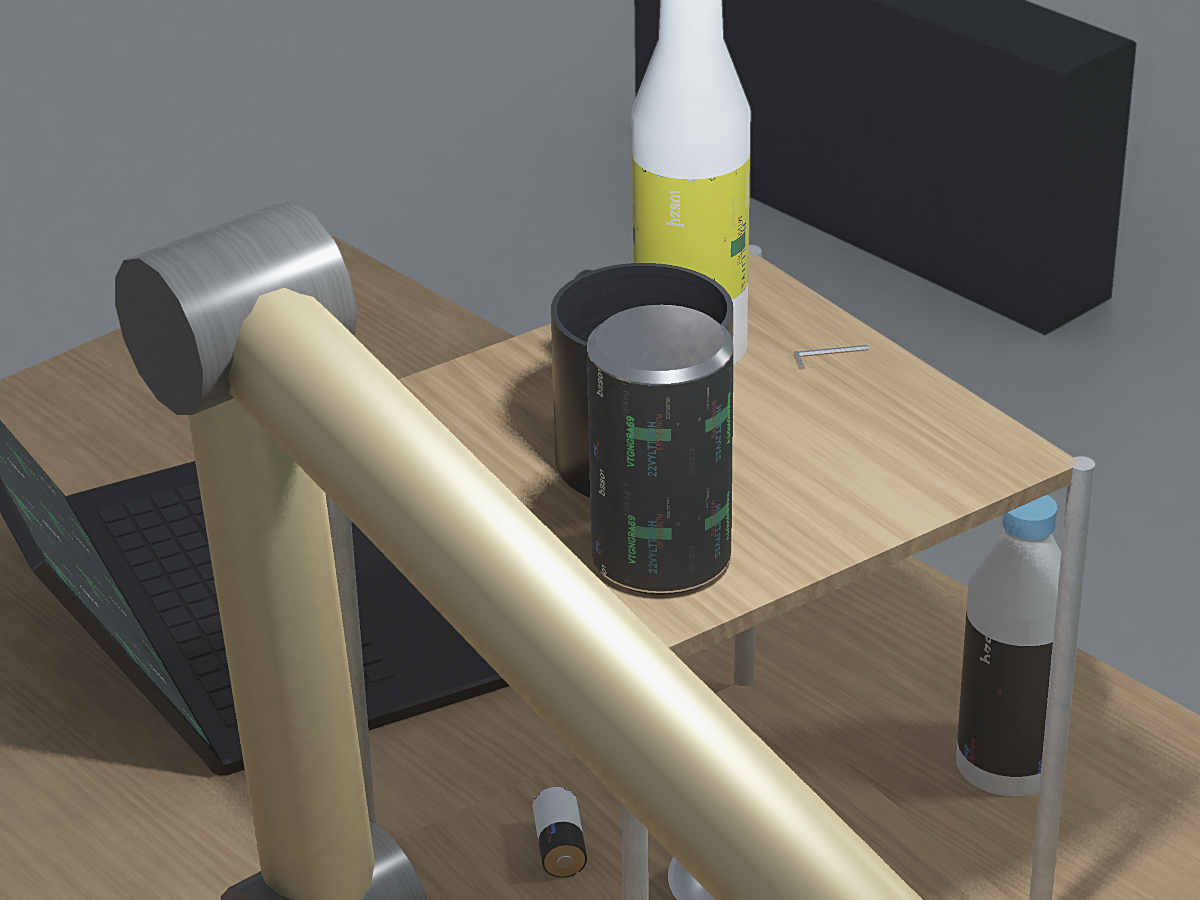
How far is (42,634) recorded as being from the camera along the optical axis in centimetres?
177.6

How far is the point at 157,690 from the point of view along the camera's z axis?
1596 mm

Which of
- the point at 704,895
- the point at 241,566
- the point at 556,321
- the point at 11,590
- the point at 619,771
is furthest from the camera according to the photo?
the point at 11,590

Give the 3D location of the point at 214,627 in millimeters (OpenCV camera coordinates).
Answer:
(-248, 114, 1758)

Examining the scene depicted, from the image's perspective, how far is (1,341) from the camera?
384.8 cm

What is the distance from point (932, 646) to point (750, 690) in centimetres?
13.2

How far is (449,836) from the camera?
1.590m

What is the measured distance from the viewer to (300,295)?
1.098 m

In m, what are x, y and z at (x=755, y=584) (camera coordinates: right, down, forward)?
(0.073, 0.063, 1.273)

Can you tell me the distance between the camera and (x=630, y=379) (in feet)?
3.942

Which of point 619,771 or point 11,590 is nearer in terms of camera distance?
point 619,771

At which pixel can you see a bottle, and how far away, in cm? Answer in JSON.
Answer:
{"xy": [1009, 654], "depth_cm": 156.9}

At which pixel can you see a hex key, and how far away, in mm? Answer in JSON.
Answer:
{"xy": [826, 351], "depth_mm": 1442}

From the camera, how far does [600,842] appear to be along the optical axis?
62.33 inches

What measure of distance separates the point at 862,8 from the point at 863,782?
2.354m

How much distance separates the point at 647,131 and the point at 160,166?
302.6 centimetres

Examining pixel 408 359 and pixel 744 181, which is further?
pixel 408 359

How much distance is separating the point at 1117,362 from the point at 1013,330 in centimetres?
15.9

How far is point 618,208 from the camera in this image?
13.602 feet
